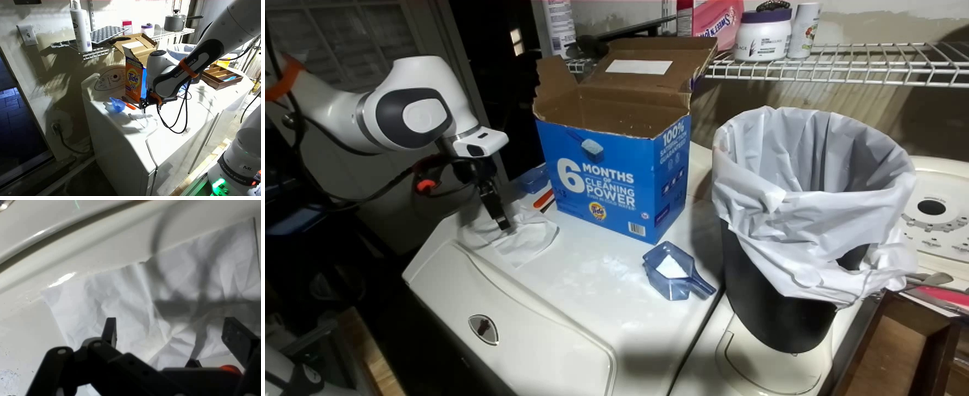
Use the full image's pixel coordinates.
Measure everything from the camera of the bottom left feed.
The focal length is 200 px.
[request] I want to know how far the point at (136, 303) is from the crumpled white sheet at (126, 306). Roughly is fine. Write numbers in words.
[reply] One centimetre
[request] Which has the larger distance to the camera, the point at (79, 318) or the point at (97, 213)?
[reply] The point at (79, 318)
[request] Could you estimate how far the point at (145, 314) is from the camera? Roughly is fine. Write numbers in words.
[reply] Twenty-one centimetres
